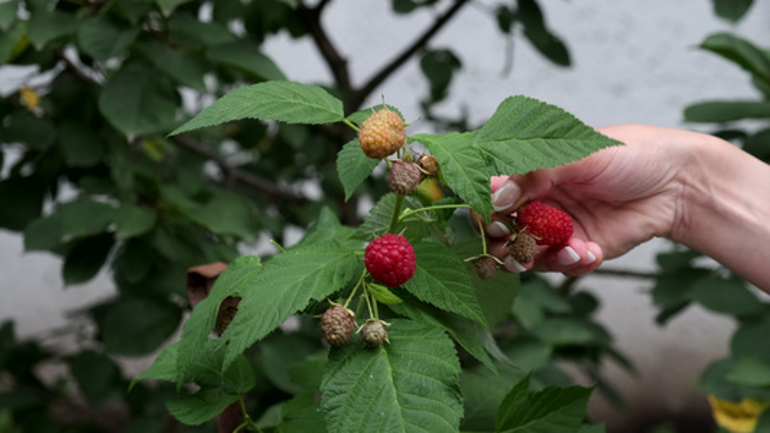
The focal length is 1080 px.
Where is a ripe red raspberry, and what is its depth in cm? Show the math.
Pixel: (545, 224)
Opposite edges: (519, 211), (571, 235)
Apparent span = √((571 - 519)² + (235 - 211)²) = 57 px
True span ≈ 2.5 cm
Depth = focal length × true span / apparent span = 1080 × 2.5 / 57 = 47.4 cm
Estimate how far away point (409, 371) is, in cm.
39.2
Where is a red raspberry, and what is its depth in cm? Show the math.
Pixel: (390, 260)
Opposite edges: (373, 241), (409, 279)
Apparent span = √((409 - 373)² + (279 - 241)²) = 52 px
True span ≈ 1.9 cm
Depth = focal length × true span / apparent span = 1080 × 1.9 / 52 = 39.5 cm
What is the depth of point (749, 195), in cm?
62.3
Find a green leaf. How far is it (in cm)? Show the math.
Pixel: (270, 106)
Opposite edges: (171, 133), (341, 101)
Apparent span = √((341 - 171)² + (133 - 101)²) = 173 px
True span ≈ 6.7 cm
Depth = focal length × true span / apparent span = 1080 × 6.7 / 173 = 41.8 cm
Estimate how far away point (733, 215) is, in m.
0.62
